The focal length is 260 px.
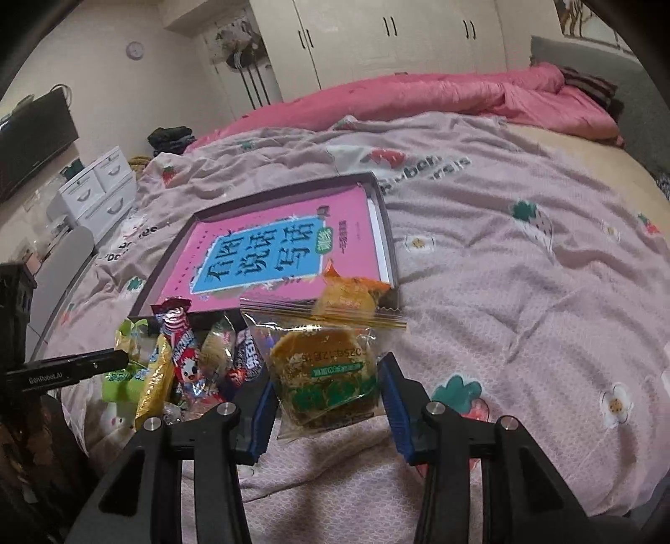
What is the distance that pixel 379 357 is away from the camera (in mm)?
108

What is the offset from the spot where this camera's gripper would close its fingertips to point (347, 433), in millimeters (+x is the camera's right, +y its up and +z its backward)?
(9, -54, -19)

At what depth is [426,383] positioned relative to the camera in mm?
154

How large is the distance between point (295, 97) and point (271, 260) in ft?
8.530

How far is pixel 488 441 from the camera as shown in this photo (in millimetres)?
60

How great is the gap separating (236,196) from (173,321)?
1.074 feet

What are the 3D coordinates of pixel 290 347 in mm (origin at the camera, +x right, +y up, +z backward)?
(-16, -21, -99)

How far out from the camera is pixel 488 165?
0.303 m

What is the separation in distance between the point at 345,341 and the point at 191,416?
0.477 ft

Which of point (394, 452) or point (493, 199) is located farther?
point (493, 199)

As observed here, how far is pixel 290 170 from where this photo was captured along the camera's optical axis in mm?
450

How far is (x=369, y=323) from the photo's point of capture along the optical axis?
4.44 inches

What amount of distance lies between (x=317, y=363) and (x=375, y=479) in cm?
8.6

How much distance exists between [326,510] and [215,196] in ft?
1.792

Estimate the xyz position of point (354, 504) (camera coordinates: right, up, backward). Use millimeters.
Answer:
(13, -121, -110)

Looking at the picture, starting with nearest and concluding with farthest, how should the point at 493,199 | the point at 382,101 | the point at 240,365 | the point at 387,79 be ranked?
the point at 240,365 < the point at 493,199 < the point at 382,101 < the point at 387,79

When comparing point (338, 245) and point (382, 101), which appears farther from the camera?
point (382, 101)

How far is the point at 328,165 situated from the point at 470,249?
29.9 cm

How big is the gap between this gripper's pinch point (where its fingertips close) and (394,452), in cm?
7.0

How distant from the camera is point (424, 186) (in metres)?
0.299

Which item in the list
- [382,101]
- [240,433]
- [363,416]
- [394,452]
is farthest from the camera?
[382,101]

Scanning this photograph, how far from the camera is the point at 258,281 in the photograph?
267 millimetres

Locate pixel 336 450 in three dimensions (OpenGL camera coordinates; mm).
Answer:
(3, -99, -141)

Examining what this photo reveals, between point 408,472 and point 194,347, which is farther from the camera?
point 194,347

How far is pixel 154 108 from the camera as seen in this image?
1.471m

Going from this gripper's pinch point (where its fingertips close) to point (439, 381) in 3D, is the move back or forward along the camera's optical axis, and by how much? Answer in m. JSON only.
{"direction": "forward", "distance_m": 0.019}

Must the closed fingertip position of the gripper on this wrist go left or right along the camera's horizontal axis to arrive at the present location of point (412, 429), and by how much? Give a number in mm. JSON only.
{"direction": "right", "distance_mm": 24}
